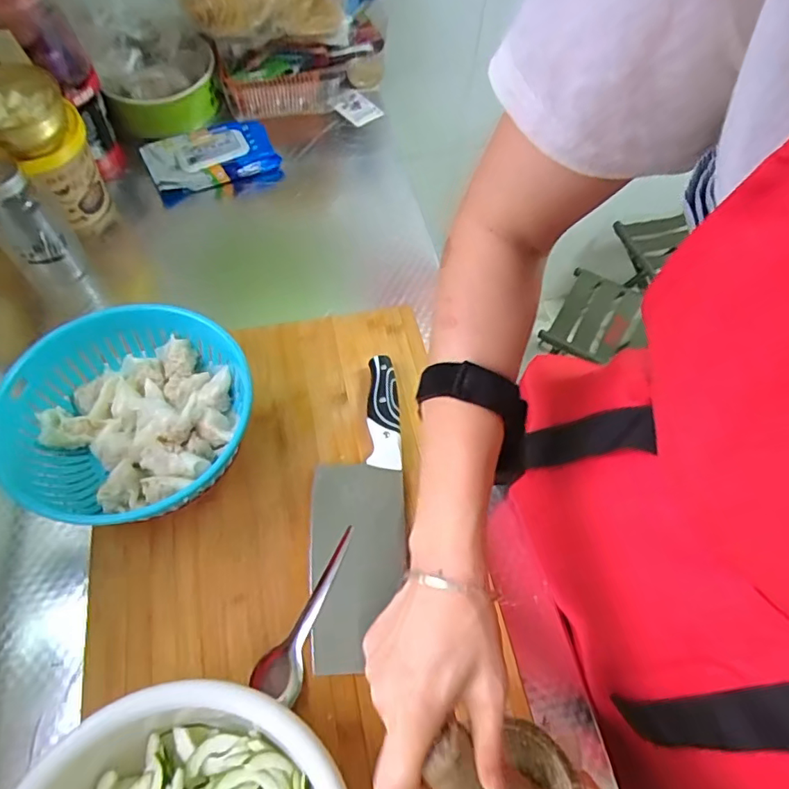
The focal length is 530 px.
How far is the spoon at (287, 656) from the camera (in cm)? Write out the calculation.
Opposite edges: (352, 528), (268, 696)
True span across the line of sight ≈ 16.2 cm
Span in the image = √((352 - 268)² + (696 - 528)²) = 188 px
Depth = focal length × true span / span in the image = 530 × 16.2 / 188 = 45.7 cm
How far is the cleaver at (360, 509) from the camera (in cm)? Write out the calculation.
Opposite edges: (384, 355), (316, 675)
True span across the line of sight ≈ 31.6 cm
Span in the image = √((384 - 316)² + (675 - 355)²) = 327 px
Depth = focal length × true span / span in the image = 530 × 31.6 / 327 = 51.2 cm
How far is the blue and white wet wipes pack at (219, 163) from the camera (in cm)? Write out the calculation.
Opposite edges: (150, 177), (272, 145)
True span across the line of sight ≈ 18.2 cm
Span in the image = √((272 - 150)² + (177 - 145)²) = 126 px
Depth = focal length × true span / span in the image = 530 × 18.2 / 126 = 76.6 cm
